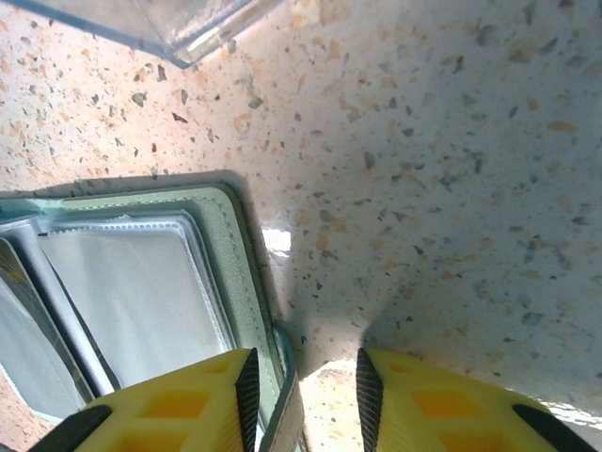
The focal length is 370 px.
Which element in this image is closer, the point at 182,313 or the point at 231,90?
the point at 231,90

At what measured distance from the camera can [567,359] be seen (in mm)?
72

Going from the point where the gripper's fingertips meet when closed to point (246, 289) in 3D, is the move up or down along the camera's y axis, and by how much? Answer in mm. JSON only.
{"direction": "up", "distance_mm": 19}

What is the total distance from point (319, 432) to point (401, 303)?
0.192 ft

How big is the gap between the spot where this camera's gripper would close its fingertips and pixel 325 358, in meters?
0.008

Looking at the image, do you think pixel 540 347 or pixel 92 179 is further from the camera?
pixel 92 179

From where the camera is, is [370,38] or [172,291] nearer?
[370,38]

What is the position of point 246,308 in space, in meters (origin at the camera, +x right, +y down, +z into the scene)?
(-0.014, 0.020, 0.096)

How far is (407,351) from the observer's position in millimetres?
87

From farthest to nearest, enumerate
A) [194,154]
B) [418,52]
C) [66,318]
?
[66,318], [194,154], [418,52]

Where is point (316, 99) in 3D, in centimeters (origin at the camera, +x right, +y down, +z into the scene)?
(0.3, -2.5, 7.0)

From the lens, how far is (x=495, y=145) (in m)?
0.062

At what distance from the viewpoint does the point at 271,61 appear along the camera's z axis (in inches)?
2.79

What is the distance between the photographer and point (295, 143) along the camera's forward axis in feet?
0.250

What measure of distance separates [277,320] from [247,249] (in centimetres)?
2.3

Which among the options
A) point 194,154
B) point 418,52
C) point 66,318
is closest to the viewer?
point 418,52

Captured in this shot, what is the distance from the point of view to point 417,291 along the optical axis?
7.9cm

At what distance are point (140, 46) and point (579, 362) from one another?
4.43 inches

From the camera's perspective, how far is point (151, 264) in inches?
3.90

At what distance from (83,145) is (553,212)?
4.45 inches

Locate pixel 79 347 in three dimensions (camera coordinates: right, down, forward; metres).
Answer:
(-0.078, 0.041, 0.128)

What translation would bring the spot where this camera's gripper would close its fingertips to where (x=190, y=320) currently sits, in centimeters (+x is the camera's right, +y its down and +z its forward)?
(-3.2, -0.9, 0.9)

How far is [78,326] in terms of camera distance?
0.123m

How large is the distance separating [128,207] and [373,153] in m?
0.069

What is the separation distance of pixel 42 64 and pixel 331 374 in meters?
0.112

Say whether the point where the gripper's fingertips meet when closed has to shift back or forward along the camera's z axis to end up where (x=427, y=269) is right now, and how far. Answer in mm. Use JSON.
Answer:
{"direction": "back", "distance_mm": 17}

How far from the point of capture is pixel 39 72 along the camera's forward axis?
0.097 metres
